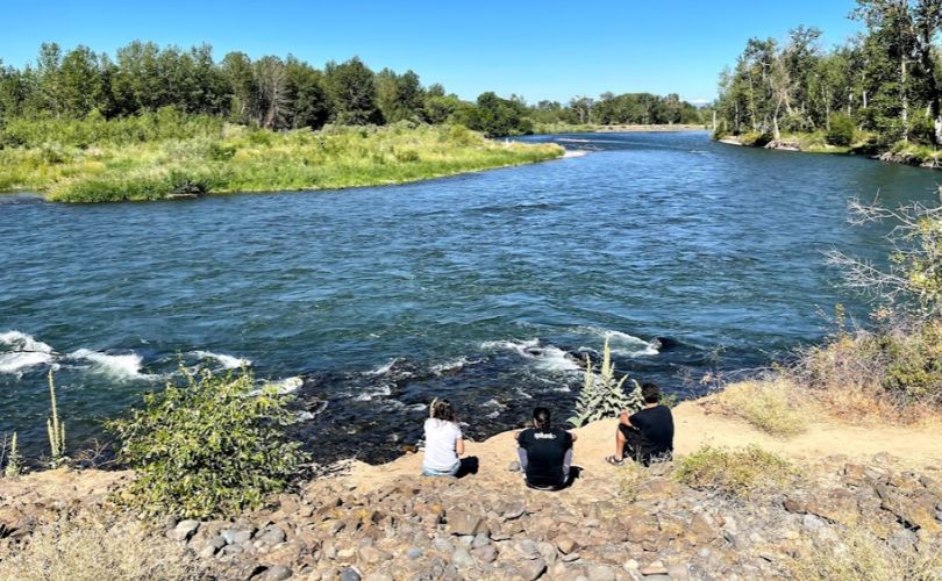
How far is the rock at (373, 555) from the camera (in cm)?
785.4
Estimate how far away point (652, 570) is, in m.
7.449
